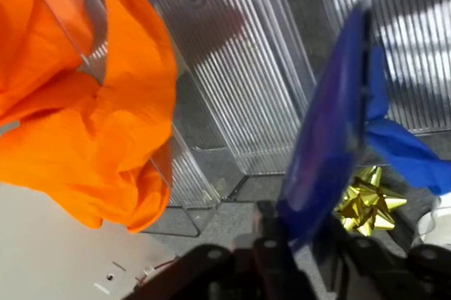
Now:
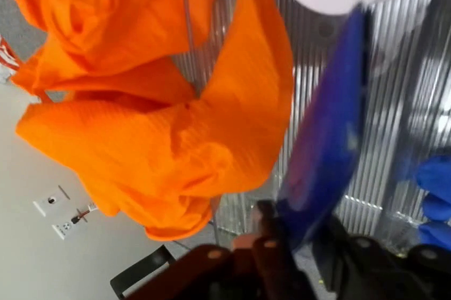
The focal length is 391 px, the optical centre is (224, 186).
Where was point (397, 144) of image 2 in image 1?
[314, 69]
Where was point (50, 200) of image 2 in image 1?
[109, 277]
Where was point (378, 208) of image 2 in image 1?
hidden
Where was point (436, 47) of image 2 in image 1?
out of view
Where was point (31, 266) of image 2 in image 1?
out of view
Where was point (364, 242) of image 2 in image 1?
on the gripper
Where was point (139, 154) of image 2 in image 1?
[67, 149]
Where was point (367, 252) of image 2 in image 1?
on the gripper
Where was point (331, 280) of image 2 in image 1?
on the gripper
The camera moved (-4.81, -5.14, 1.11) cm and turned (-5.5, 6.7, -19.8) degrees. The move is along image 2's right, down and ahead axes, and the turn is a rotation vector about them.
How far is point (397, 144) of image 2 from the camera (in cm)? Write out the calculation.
Same point in image 1: (314, 69)
Lens distortion: small
Corrected for the turn = (314, 69) rotated by (5.5, -6.7, 19.8) degrees = (310, 61)
Shift in x = 310 - 397 = -87 px
Pixels from centre = 310 - 224 = 86 px
Depth = (focal length * move right - pixels from centre * move ahead) / shift = (391 * (-4.81) - 86 * 1.11) / (-87) = (-1880.71 - 95.46) / (-87) = -1976.17 / (-87) = 22.7 cm
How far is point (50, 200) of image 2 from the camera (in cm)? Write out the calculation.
Same point in image 1: (109, 277)
Lens distortion: small
Corrected for the turn = (109, 277) rotated by (5.5, -6.7, 19.8) degrees = (41, 189)
Shift in y = 189 - 200 = -11 px
Pixels from centre = 189 - 186 = 3 px
Depth = (focal length * move down - pixels from centre * move ahead) / shift = (391 * (-5.14) - 3 * 1.11) / (-11) = (-2009.74 - 3.33) / (-11) = -2013.07 / (-11) = 183.0 cm
